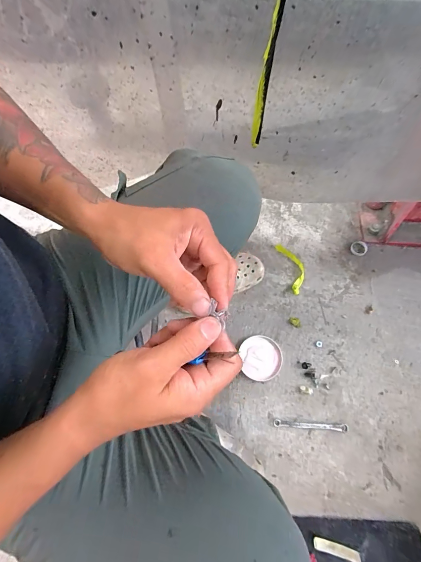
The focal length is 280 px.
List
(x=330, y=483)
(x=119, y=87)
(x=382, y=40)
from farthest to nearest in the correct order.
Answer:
(x=330, y=483)
(x=119, y=87)
(x=382, y=40)

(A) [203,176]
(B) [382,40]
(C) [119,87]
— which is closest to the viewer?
(A) [203,176]

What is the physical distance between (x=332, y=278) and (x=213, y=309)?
0.65m

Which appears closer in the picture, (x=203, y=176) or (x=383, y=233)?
(x=203, y=176)

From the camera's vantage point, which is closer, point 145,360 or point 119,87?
point 145,360

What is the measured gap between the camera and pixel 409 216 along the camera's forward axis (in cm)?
80.7

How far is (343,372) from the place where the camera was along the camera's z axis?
693 mm

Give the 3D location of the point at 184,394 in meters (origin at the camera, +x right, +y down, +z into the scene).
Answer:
(-0.017, 0.077, 0.194)

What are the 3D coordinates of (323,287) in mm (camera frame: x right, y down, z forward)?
(306, 17, 774)

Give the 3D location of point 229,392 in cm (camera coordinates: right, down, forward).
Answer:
(4.5, 26.6, 67.9)

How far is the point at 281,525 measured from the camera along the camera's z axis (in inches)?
9.51

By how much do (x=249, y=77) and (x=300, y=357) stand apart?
1.946 feet

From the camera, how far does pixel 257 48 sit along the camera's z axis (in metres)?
0.41

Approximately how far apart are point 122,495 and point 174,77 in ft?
1.93

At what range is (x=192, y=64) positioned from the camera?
0.46 metres

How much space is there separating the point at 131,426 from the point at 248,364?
1.751ft

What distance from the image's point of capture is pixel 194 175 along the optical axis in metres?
0.33

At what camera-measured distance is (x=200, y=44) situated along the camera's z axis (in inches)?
17.02

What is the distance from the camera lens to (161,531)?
0.23m

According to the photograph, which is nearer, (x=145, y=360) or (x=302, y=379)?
(x=145, y=360)

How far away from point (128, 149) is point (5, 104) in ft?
1.24

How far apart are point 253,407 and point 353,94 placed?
2.084 ft

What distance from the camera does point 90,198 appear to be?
0.23m
